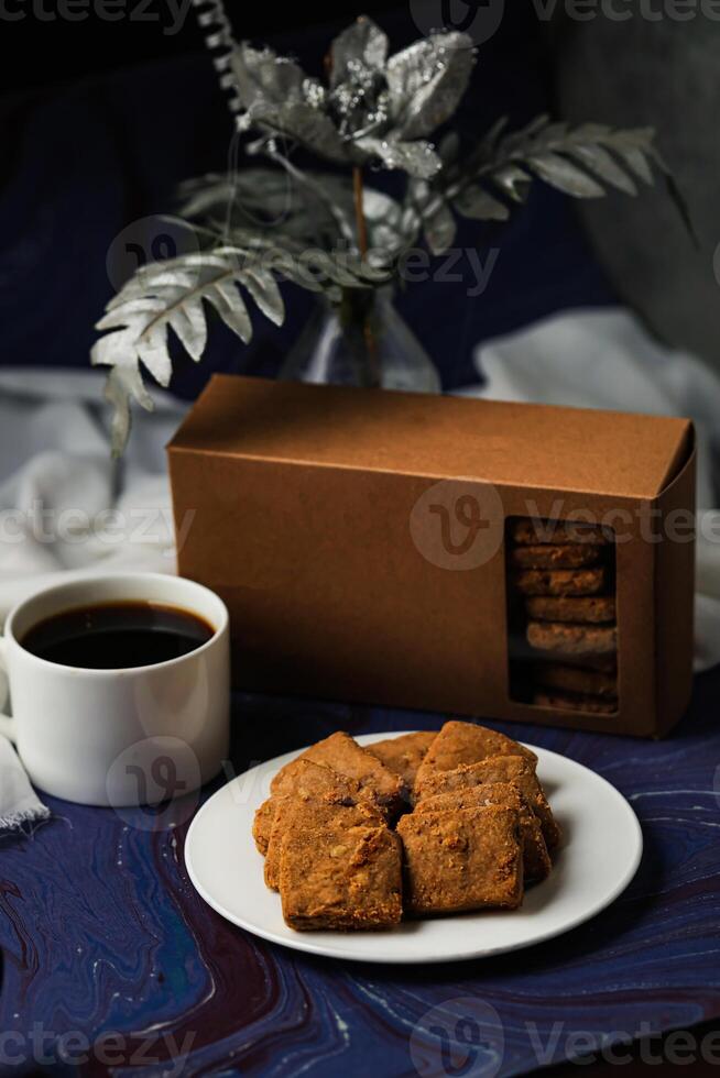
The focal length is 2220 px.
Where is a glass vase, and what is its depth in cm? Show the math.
Position in the image: (361, 347)
Opposite edges: (298, 337), (429, 358)
Span in the image = sqrt((429 - 298)^2 + (358 - 337)^2) = 133 px
Real span: about 6.1 cm
Depth = focal length * real span / span in the image = 2220 * 6.1 / 133 = 101.8 cm
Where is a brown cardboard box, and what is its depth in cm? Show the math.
Position in the image: (428, 539)
Opposite edges: (173, 499), (693, 579)
Span in the image = sqrt((693 - 173)^2 + (579 - 499)^2) = 526 px
Real span: about 21.8 cm
Depth = focal length * real span / span in the image = 2220 * 21.8 / 526 = 92.0 cm
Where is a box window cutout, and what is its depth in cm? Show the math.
Position in the image: (560, 614)
Opposite edges: (552, 521), (574, 711)
Span in the image = sqrt((574 - 552)^2 + (711 - 521)^2) = 191 px
Real span: about 7.8 cm
Depth = focal length * real span / span in the image = 2220 * 7.8 / 191 = 90.7 cm
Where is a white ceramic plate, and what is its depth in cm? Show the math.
Position in the image: (436, 938)
Opposite edges: (192, 879), (637, 862)
Span in the image = sqrt((637 - 192)^2 + (879 - 862)^2) = 445 px
Real span: about 16.4 cm
Depth = focal length * real span / span in the image = 2220 * 16.4 / 445 = 81.8 cm
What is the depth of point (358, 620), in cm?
93.2
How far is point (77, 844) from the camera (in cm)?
86.7
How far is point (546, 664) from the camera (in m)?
0.923
